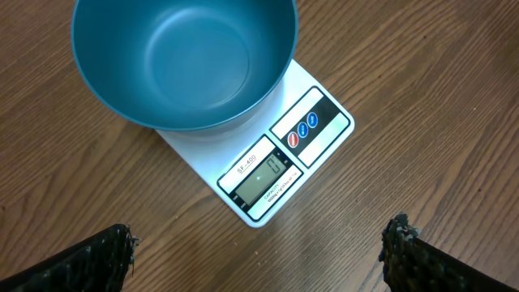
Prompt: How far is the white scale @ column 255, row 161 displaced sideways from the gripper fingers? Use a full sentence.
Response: The side-to-side move that centers the gripper on the white scale is 0.005 meters left.

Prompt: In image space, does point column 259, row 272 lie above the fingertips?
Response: No.

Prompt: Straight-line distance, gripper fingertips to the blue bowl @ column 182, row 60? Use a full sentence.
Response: From the fingertips, the distance to the blue bowl comes to 0.213 meters.

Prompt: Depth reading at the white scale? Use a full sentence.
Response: The camera's distance to the white scale comes out to 0.257 meters.

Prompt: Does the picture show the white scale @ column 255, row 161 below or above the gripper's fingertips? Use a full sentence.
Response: In the picture, the white scale @ column 255, row 161 is above the gripper's fingertips.

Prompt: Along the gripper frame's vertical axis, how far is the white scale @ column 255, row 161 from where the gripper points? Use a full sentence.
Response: The up/down move of the end effector in its own frame that lines it up with the white scale @ column 255, row 161 is 0.053 meters down.

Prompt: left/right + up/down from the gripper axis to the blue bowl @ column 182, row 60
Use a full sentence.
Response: In the gripper frame, pointing the fingers straight at the blue bowl @ column 182, row 60 calls for a shift of 0.076 meters left and 0.035 meters up.

